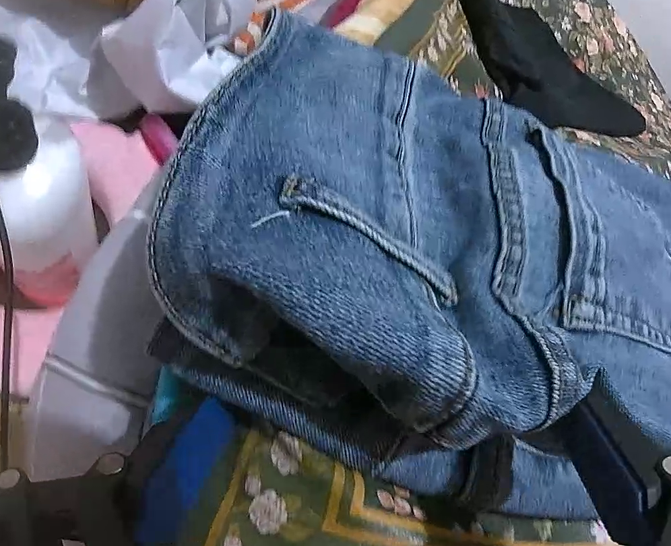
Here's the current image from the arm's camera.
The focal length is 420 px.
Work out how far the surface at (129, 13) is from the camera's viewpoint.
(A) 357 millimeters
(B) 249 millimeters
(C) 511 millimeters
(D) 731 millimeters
B

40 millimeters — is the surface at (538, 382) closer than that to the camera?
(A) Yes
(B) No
B

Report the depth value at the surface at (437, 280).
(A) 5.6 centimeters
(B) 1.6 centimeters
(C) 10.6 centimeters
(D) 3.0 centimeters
C

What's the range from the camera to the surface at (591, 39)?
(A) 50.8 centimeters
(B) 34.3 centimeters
A

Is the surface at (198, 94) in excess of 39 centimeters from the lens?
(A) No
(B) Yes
A

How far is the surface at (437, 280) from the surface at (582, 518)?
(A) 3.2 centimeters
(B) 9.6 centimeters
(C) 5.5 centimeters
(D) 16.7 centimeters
B

